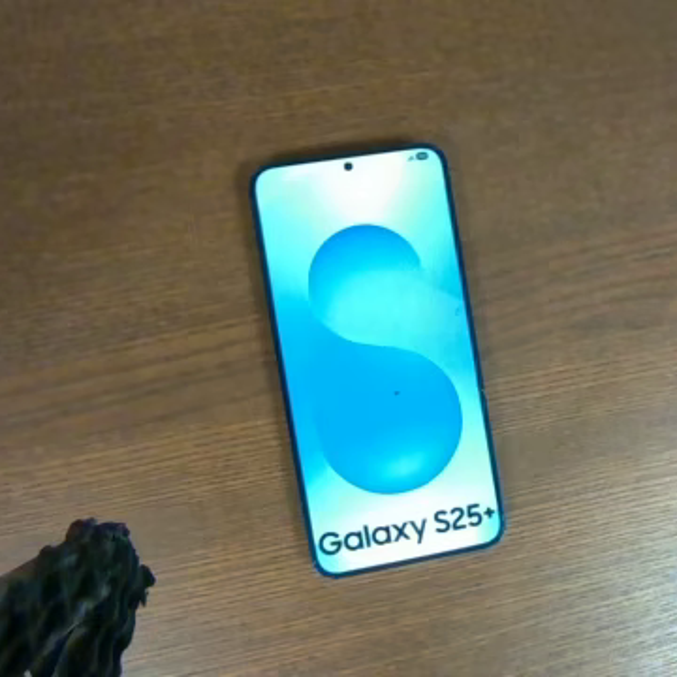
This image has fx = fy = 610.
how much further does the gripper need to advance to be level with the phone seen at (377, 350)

13.7 cm

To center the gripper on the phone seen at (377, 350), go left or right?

left

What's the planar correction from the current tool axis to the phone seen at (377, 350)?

2.0 cm left; 3.4 cm down

